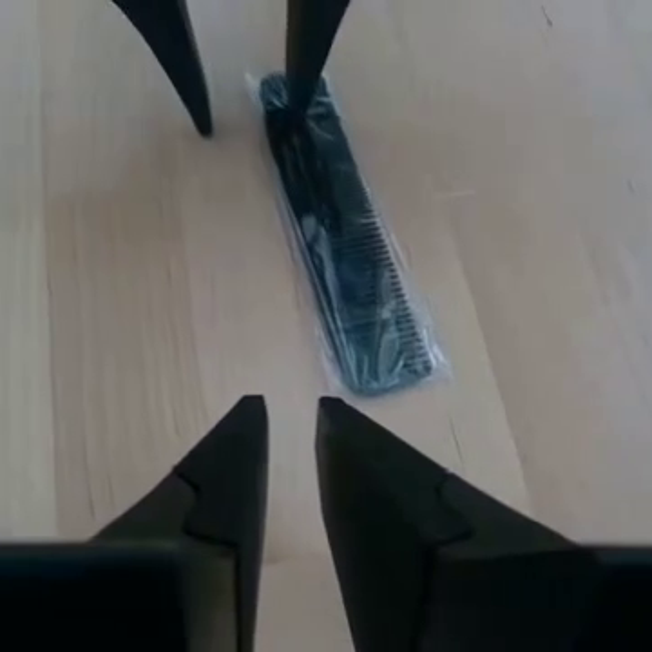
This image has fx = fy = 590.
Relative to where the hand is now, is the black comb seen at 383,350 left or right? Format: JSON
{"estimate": "right"}
